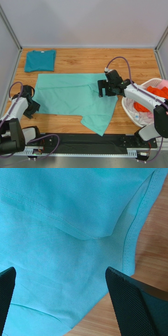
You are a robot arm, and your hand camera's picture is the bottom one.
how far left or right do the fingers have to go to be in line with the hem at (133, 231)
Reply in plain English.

Something like 0.090 m right.

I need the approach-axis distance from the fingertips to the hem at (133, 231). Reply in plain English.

About 0.057 m.

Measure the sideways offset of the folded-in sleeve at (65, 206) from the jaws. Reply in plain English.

Looks like 0.005 m right.

